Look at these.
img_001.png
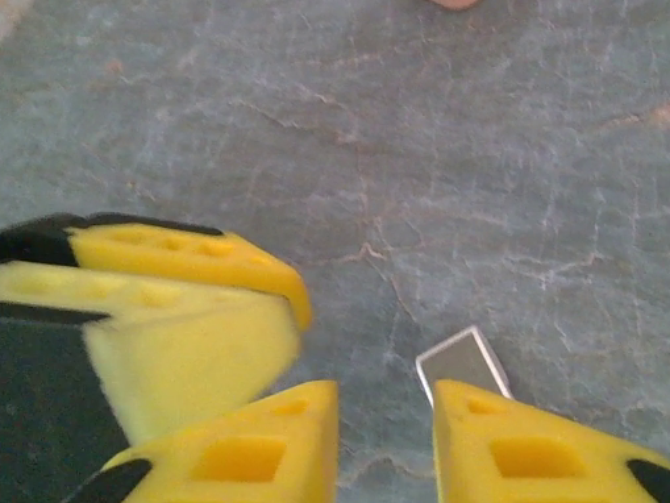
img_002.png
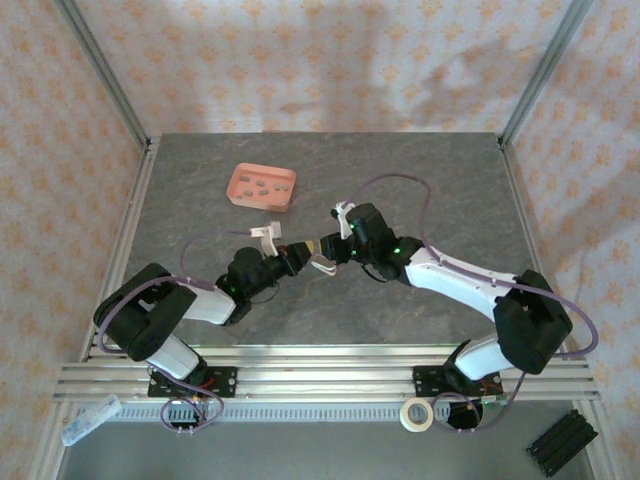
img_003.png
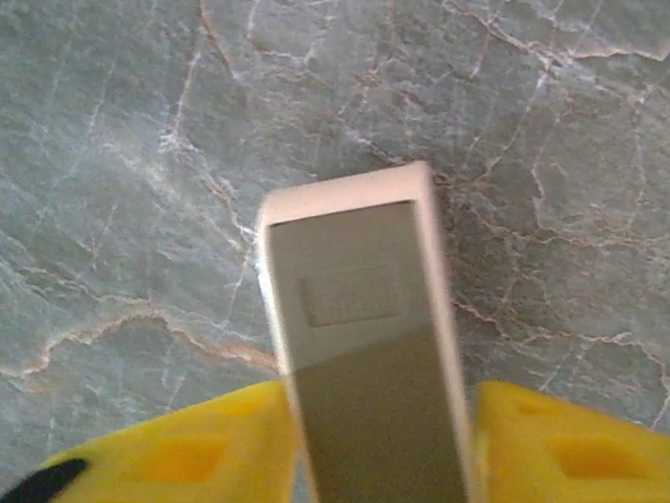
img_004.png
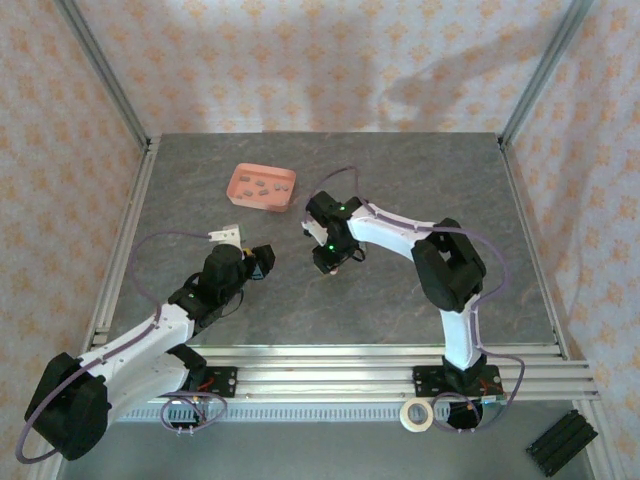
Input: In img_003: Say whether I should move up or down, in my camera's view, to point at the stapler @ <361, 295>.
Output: Up
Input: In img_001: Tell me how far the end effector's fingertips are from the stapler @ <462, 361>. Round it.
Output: 13 centimeters
